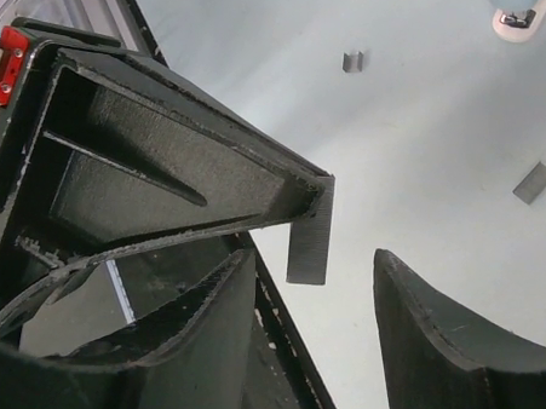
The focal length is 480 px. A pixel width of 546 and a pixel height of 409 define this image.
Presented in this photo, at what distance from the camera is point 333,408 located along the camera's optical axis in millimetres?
335

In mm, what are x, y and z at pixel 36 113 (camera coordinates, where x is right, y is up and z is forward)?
(-67, 26, 140)

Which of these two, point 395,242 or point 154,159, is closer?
point 154,159

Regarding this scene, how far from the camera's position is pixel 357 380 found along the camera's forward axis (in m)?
0.327

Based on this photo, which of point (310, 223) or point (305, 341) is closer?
point (310, 223)

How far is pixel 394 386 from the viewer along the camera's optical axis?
10.6 centimetres

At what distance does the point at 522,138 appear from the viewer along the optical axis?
29.2 centimetres

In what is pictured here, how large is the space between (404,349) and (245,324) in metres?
0.050

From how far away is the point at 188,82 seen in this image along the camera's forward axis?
16.4 centimetres

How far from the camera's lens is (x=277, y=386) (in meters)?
0.357

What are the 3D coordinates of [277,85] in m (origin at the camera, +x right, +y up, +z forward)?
(0.005, 0.100, 0.397)

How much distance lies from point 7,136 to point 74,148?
0.056ft

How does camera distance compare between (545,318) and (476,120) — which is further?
(476,120)

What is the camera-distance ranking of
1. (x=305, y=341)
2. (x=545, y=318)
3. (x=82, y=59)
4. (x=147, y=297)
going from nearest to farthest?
(x=82, y=59)
(x=545, y=318)
(x=305, y=341)
(x=147, y=297)

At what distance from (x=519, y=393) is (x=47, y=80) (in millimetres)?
138

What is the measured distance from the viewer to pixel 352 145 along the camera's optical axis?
35.4 centimetres

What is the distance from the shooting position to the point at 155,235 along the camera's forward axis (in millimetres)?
154

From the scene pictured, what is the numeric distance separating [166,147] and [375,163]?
0.731 feet

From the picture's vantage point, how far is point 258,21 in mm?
417

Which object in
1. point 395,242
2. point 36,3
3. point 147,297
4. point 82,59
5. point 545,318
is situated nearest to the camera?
point 82,59

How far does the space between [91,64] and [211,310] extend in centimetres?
8.3

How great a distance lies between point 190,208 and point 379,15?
27.5 cm

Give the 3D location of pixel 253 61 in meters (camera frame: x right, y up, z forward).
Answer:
(-0.016, 0.124, 0.414)
